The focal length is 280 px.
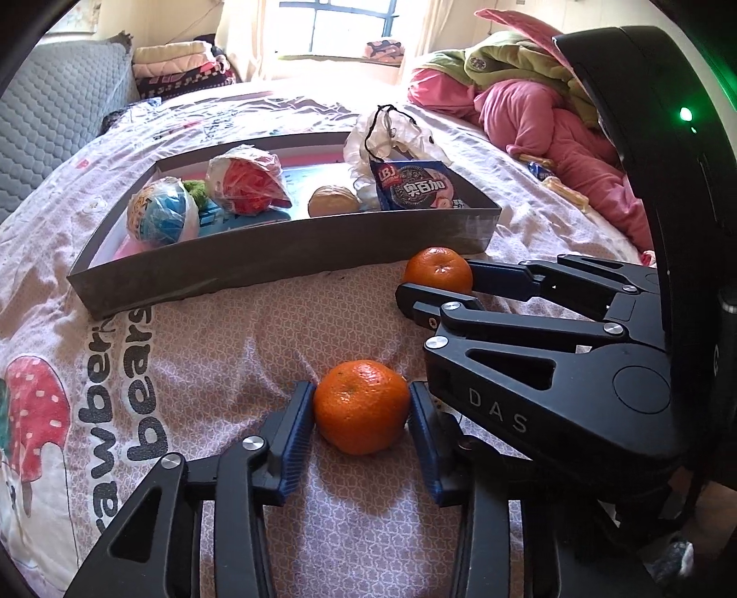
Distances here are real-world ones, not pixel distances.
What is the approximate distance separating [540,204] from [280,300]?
34.5 centimetres

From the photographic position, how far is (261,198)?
17.4 centimetres

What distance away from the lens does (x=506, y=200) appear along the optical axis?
274 mm

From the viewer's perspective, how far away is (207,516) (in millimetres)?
77

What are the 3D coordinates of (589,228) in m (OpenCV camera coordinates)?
(0.278, -0.108, 0.257)

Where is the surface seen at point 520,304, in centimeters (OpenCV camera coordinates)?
(10.4, -0.8, 16.9)

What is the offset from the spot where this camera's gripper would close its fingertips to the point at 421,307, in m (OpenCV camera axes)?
(0.027, -0.039, 0.001)

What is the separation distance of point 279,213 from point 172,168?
0.198 metres

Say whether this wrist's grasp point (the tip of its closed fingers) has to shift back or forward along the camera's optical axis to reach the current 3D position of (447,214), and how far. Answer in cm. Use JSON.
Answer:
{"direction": "forward", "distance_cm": 3.5}

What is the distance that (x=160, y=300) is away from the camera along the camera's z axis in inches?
5.34

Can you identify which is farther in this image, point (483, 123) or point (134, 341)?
point (483, 123)

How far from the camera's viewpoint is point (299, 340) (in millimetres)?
132

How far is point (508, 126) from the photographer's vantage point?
514 millimetres

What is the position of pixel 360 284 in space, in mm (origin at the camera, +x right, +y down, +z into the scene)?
(-2, -17, 159)

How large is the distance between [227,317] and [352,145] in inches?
6.44

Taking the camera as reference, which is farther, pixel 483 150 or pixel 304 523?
pixel 483 150

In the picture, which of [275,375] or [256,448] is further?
[275,375]

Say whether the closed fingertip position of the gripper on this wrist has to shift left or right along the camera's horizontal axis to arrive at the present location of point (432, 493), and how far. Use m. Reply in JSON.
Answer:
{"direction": "right", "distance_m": 0.019}

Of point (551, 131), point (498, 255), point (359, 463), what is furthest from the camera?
point (551, 131)

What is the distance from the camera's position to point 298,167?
273 mm

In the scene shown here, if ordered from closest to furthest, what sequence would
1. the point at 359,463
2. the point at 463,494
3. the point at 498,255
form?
the point at 463,494
the point at 359,463
the point at 498,255

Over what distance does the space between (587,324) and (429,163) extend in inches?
6.51

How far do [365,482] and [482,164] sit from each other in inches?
18.26

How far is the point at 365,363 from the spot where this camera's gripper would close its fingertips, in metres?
0.024

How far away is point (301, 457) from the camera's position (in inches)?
3.28

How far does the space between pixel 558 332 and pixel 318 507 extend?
0.103 m

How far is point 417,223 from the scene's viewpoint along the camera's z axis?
0.164 m
